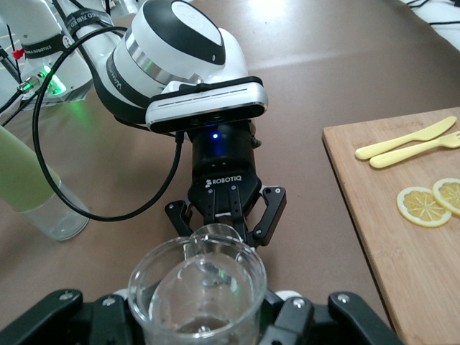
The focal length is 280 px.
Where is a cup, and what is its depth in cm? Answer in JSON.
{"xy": [197, 289], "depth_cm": 12.7}
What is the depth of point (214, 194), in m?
0.253
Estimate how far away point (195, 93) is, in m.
0.242
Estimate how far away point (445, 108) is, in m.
0.478
